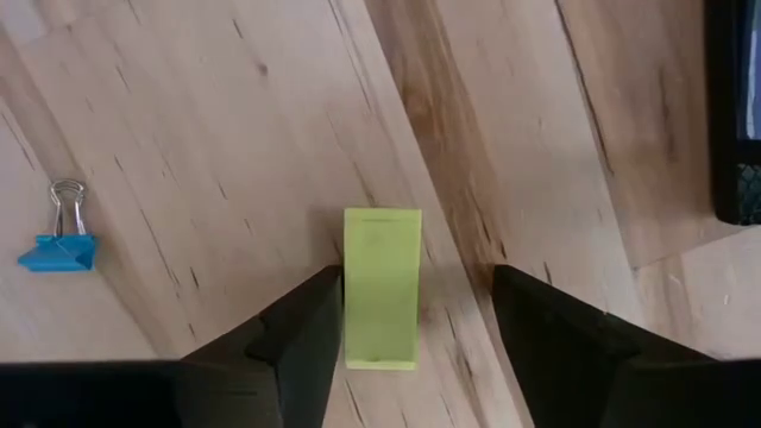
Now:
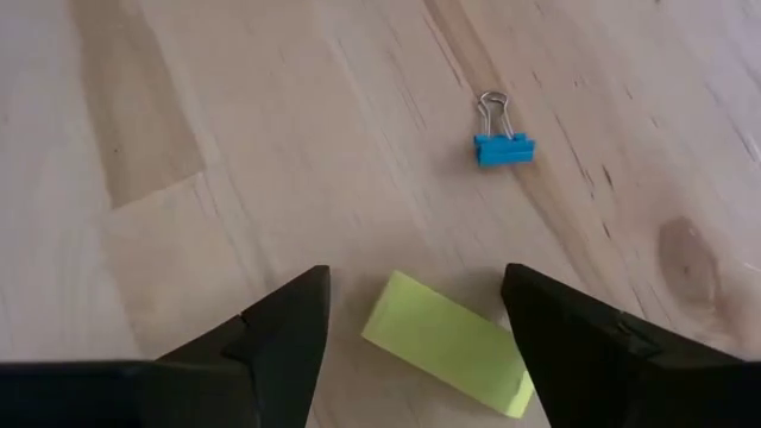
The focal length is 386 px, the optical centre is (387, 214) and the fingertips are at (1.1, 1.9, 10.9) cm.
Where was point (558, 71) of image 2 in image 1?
[141, 160]
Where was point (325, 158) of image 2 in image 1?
out of view
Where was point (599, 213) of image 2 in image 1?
[185, 313]
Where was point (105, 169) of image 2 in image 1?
out of view
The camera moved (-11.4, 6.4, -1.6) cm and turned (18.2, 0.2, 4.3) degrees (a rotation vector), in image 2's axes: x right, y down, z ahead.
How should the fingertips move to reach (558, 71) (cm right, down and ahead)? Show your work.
Same point in image 1: (141, 160)
Lens distortion: small
Corrected for the turn = (141, 160) rotated by (-18.2, -0.2, -4.3) degrees = (137, 303)
Shift in x = 137 − 558 = -421 px
Pixels from centre = 137 − 387 = -250 px
Depth = (focal length × move right − pixels from centre × move ahead) / shift = (386 × (-11.4) − (-250) × (-1.6)) / (-421) = (-4400.4 − 400) / (-421) = -4800.4 / (-421) = 11.4 cm
Right of the camera = (x − centre x) × depth / focal length = (558 − 387) × 11.4 / 386 = 5.1 cm
Down from the camera = (y − centre y) × depth / focal length = (71 − 214) × 11.4 / 386 = -4.2 cm
Offset = (right, down, depth) − fingertips = (5.1, -4.2, 11.4) − (1.1, 1.9, 10.9) = (4.0, -6.1, 0.5) cm
Between the fingers? no
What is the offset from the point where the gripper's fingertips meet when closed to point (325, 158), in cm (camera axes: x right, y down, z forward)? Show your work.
Same point in image 1: out of view, so can't triangulate
Estimated depth ≈ 11.0 cm
Right of the camera = (x − centre x) × depth / focal length = (325 − 387) × 11.0 / 386 = -1.8 cm
Down from the camera = (y − centre y) × depth / focal length = (158 − 214) × 11.0 / 386 = -1.6 cm
Offset = (right, down, depth) − fingertips = (-1.8, -1.6, 11.0) − (1.1, 1.9, 10.9) = (-2.9, -3.5, 0.1) cm
Between the fingers? no
